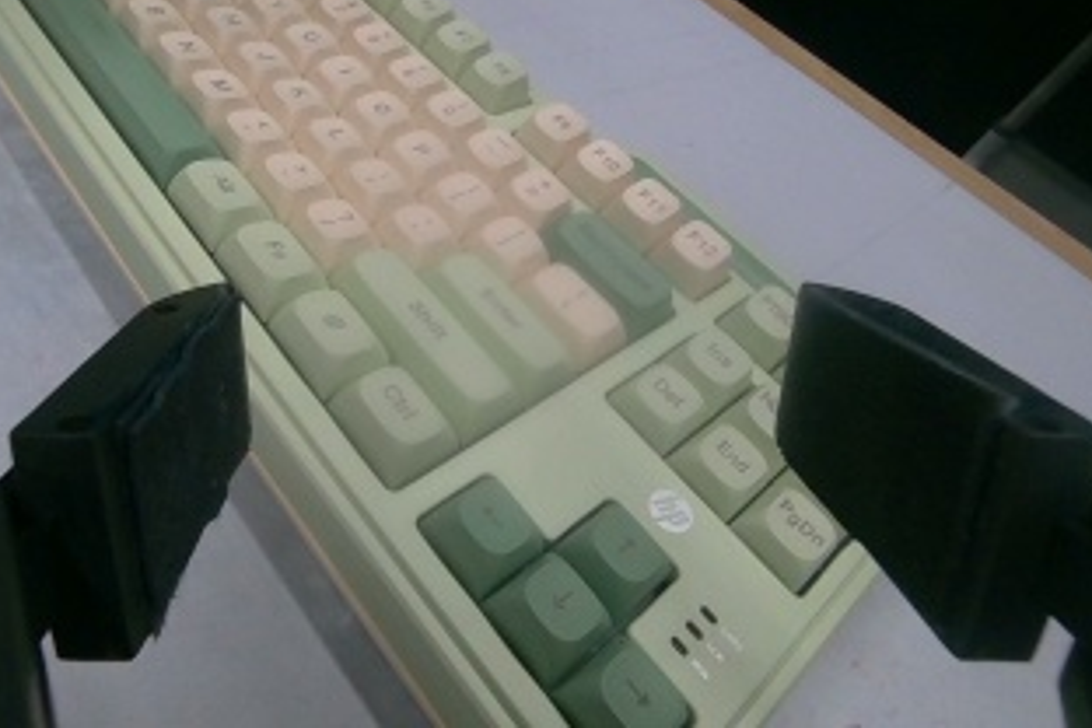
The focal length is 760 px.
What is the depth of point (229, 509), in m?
0.157
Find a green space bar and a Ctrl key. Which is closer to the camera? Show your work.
Green space bar: pixel (169, 141), depth ≈ 18.5 cm
Ctrl key: pixel (397, 425), depth ≈ 14.9 cm
Comparison: 14.9 < 18.5
Answer: Ctrl key
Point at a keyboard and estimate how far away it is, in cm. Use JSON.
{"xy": [519, 323], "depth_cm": 17.6}
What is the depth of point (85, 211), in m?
0.193
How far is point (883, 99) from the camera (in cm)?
161.7
